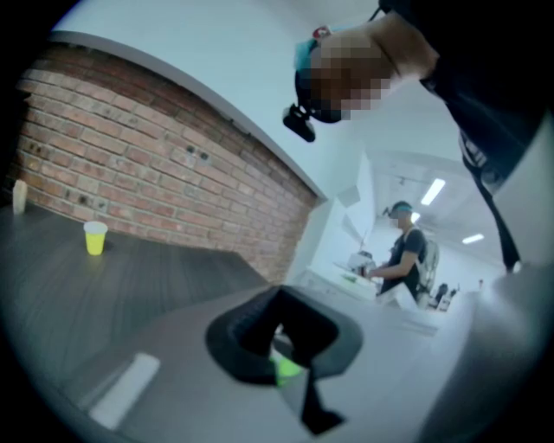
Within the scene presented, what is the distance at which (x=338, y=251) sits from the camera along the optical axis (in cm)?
234.7

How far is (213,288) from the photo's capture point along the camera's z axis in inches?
14.69

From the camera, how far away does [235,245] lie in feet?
2.532

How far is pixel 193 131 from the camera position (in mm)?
454

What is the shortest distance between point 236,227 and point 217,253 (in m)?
0.184

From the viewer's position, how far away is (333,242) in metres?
1.445

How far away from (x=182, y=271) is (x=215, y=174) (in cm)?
45.6

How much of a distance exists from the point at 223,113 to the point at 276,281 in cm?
132.2

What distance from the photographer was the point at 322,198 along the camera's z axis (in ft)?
4.099

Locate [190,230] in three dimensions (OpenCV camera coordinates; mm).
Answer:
(-425, 46, 567)

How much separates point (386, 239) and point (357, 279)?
196.17 inches

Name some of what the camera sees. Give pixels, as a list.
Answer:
- person (406,252)

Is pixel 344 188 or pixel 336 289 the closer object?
pixel 336 289

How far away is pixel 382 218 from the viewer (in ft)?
15.776

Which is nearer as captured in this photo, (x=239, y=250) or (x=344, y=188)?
(x=239, y=250)

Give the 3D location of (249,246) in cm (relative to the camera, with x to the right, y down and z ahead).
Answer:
(-18.9, 16.7, 84.9)

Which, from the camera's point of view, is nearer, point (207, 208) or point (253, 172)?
point (207, 208)

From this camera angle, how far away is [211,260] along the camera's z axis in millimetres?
553
